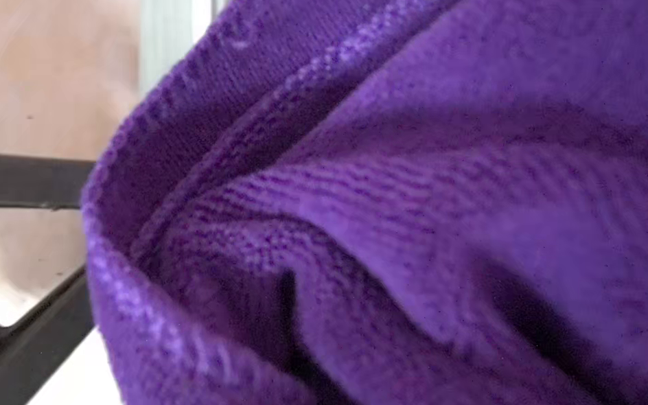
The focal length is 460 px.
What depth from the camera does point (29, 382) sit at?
0.295 feet

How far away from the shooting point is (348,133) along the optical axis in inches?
3.34

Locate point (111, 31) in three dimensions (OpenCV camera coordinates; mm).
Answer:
(-75, -57, 151)

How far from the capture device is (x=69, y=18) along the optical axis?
0.156 m

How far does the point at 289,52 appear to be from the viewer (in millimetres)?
92

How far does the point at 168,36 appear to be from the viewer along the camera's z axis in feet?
0.470

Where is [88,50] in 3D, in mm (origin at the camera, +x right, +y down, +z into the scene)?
(-86, -52, 154)

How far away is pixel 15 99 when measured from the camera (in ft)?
0.538

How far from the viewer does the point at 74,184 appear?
4.10 inches

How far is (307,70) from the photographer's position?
9.3 cm

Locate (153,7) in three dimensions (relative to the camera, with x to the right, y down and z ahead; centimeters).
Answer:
(-5.7, -6.1, 14.5)

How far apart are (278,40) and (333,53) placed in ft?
0.036

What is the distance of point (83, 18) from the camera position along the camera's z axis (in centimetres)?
15.5
